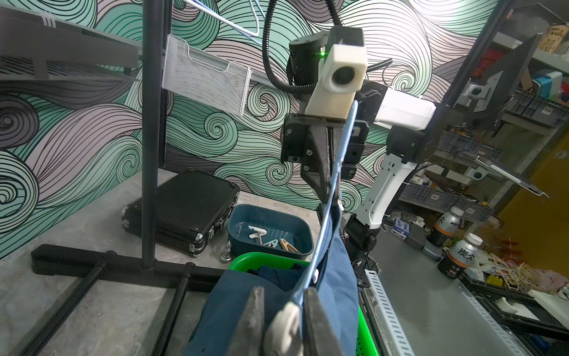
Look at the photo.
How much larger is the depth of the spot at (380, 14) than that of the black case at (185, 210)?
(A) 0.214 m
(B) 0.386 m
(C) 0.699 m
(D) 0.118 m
(D) 0.118 m
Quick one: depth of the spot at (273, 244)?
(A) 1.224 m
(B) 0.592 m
(B) 0.592 m
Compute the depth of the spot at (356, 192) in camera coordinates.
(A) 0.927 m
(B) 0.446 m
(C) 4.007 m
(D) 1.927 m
(A) 0.927 m
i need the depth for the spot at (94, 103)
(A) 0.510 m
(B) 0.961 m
(A) 0.510 m
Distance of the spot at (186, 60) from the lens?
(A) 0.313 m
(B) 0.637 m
(B) 0.637 m
